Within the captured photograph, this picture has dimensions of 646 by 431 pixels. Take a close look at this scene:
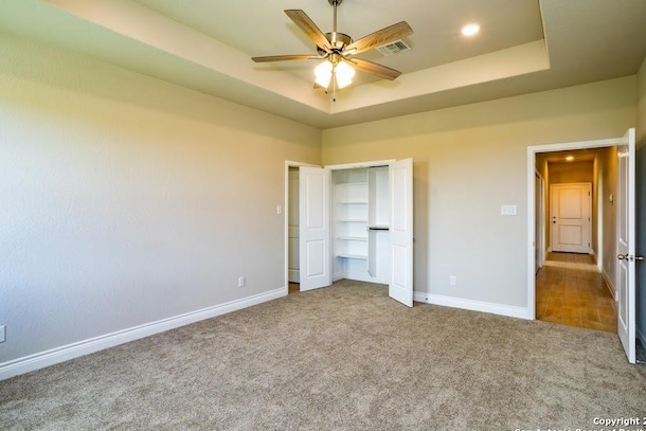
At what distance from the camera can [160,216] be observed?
143 inches

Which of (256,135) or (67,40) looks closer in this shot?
(67,40)

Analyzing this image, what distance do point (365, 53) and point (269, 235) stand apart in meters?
2.74

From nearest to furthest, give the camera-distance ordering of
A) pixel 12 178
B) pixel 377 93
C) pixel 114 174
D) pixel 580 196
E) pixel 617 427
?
pixel 617 427
pixel 12 178
pixel 114 174
pixel 377 93
pixel 580 196

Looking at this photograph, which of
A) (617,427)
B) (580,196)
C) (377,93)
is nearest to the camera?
(617,427)

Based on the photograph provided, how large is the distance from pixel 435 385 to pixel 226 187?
10.5ft

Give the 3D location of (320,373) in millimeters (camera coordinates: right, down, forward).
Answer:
(-20, 1273, 2689)

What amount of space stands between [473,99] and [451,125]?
450 millimetres

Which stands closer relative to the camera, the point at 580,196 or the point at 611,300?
the point at 611,300

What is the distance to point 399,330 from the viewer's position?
3591 millimetres

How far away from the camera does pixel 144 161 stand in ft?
11.5

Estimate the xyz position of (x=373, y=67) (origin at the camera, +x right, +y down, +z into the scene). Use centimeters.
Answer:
(44, -130, 288)

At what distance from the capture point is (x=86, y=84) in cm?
308

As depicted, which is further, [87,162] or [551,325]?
[551,325]

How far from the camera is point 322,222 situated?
5534mm

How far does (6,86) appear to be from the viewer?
2666mm

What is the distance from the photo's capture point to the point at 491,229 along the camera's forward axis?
4.23 m

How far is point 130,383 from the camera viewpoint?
8.43 ft

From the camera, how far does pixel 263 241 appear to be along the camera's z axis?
479cm

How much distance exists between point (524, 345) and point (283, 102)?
390cm

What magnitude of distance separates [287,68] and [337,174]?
2529 millimetres

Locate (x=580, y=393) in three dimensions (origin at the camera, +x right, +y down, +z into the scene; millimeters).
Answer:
(1844, 1271, 2346)

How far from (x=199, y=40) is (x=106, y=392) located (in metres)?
3.13
